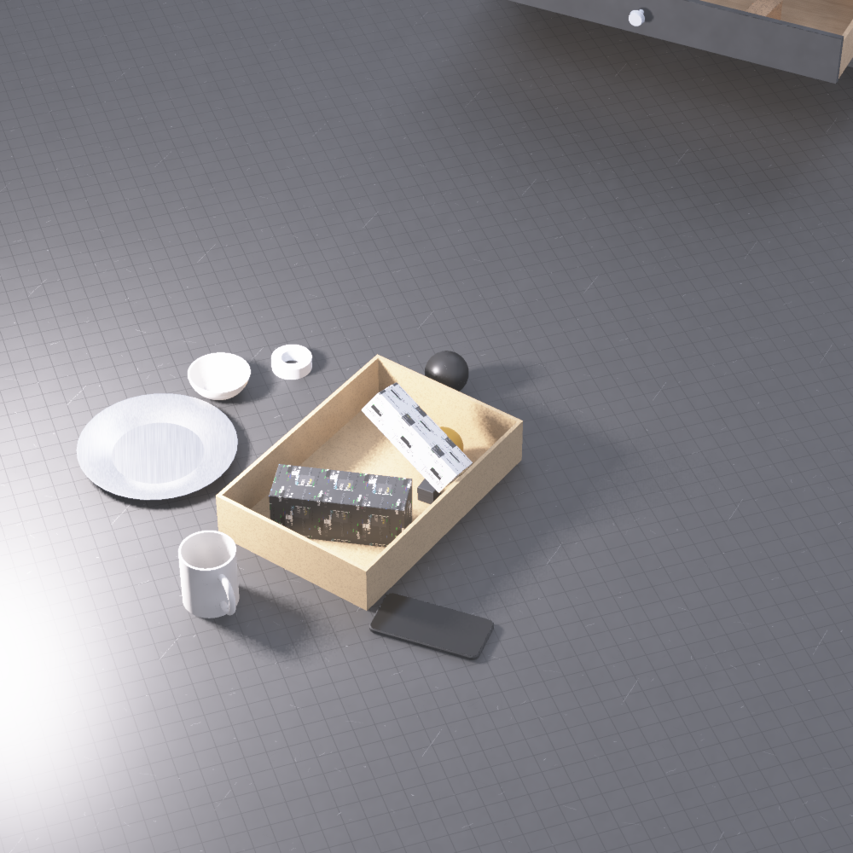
**Could you tell me whether the ball would fit into a gap 0.3ft wide?**
yes

